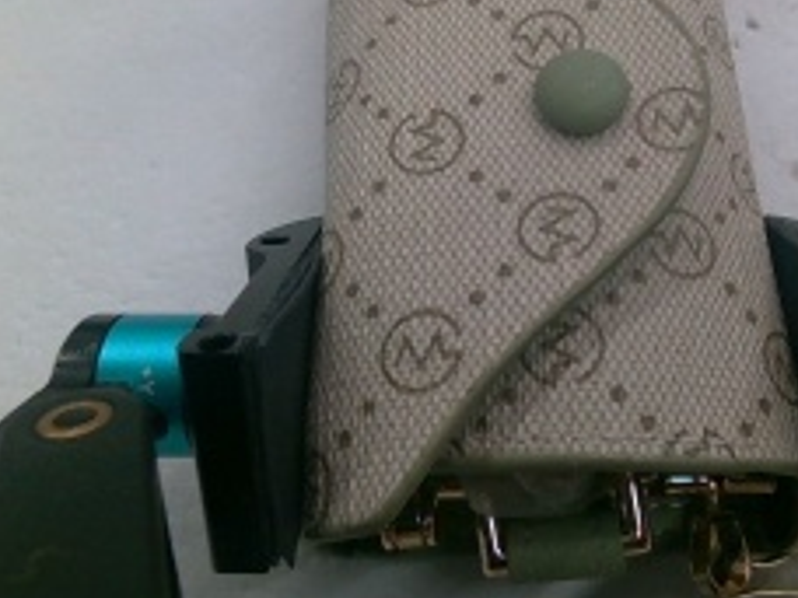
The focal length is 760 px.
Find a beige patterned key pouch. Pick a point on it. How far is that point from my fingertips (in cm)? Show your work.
Where the fingertips would meet: pixel (552, 309), depth ≈ 11.2 cm
Beige patterned key pouch: pixel (551, 344), depth ≈ 6.9 cm
Ahead = object depth − fingertip depth = 6.9 − 11.2 = -4.3 cm
Right of the fingertips ≈ -0.4 cm
Down from the fingertips ≈ 0.1 cm
Distance = √(ahead² + right² + down²) = √((-4.3)² + (-0.4)² + 0.1²) = 4.3 cm
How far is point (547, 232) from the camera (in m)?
0.071
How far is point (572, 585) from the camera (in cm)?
9.6
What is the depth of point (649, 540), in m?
0.073
